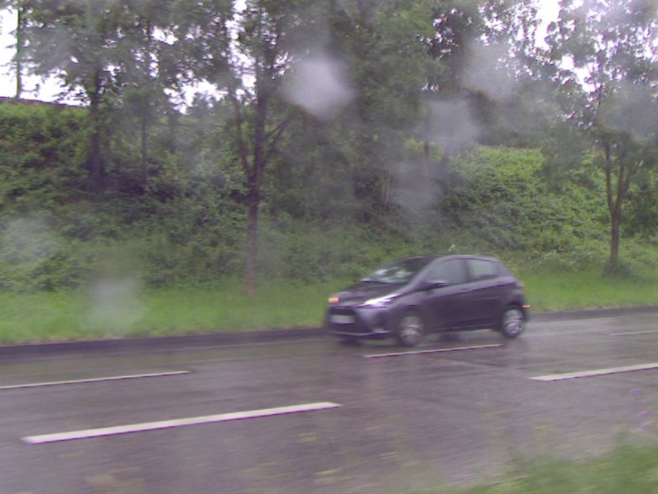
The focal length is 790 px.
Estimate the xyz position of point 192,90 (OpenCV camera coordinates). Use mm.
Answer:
(-3588, -3928, 20467)

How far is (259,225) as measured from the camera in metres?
24.0

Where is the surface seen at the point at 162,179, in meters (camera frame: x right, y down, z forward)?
(-5.58, -2.17, 26.07)

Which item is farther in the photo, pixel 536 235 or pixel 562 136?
pixel 536 235

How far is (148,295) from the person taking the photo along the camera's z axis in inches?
679

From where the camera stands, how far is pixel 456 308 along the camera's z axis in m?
14.2

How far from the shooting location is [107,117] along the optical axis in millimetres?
23238

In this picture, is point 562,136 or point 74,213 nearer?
point 74,213

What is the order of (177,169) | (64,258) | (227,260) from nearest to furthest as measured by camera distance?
(64,258) < (227,260) < (177,169)

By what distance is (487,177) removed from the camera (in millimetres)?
38068

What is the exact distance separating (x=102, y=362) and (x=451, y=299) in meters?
6.10

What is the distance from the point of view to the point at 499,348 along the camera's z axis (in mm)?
12205

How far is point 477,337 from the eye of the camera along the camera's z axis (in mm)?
13860

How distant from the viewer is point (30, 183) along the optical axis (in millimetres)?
23332

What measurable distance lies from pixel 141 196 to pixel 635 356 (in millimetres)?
17140

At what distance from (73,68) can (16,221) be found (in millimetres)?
4576

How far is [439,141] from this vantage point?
36.2 meters

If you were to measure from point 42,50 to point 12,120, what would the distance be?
16.4ft

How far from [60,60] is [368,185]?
524 inches

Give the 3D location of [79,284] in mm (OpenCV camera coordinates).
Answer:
(-5924, 865, 18250)

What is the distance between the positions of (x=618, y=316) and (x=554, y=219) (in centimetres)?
1509

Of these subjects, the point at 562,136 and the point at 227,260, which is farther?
the point at 562,136

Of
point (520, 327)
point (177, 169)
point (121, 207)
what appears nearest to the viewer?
point (520, 327)
